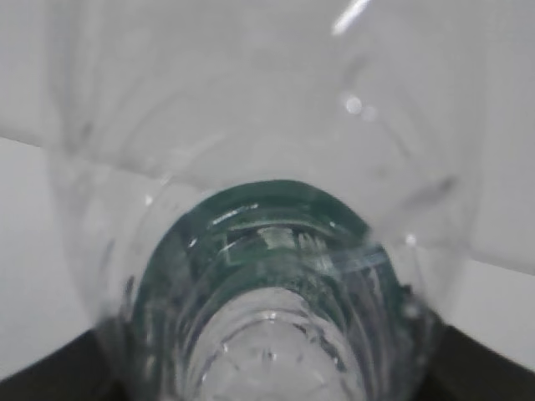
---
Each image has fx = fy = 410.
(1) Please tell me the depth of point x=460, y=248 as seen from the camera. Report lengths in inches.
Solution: about 17.7in
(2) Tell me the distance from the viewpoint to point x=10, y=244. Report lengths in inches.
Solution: about 14.9in
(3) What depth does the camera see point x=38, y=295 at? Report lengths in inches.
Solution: about 13.3in
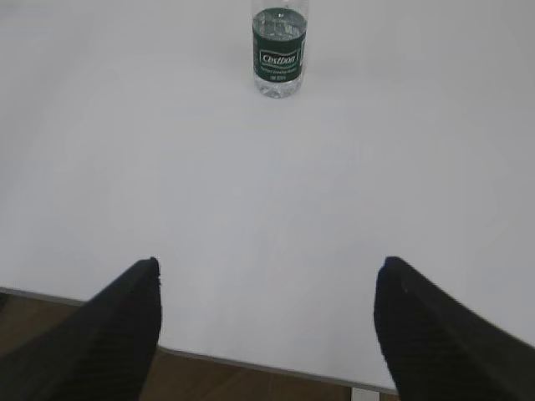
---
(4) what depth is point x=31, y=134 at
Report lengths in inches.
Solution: about 17.4in
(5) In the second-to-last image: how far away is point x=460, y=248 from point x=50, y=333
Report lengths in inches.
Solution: about 15.7in
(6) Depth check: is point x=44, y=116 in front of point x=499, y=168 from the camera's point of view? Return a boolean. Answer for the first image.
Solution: false
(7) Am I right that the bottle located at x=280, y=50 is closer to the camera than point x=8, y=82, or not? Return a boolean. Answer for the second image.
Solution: true
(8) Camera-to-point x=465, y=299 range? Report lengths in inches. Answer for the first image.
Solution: about 15.7in
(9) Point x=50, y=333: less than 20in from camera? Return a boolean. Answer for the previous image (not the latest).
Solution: true
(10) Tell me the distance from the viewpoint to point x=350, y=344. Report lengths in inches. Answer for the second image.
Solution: about 12.2in
